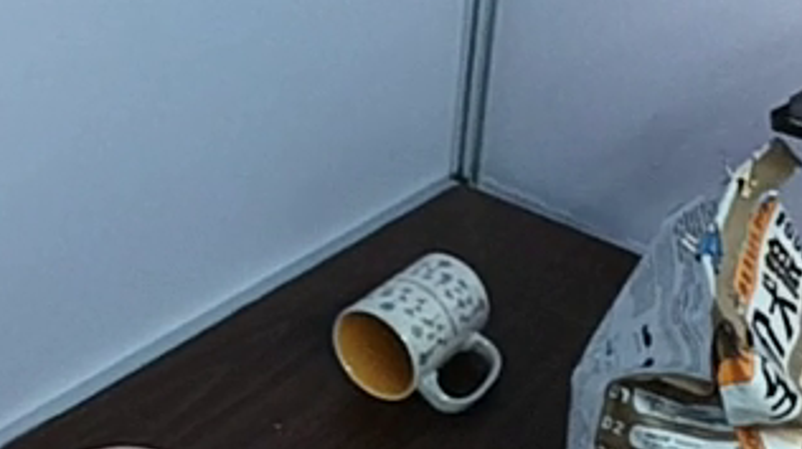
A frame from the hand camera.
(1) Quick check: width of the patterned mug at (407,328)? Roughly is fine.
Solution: around 13 cm
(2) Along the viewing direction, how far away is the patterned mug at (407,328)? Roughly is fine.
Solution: around 68 cm
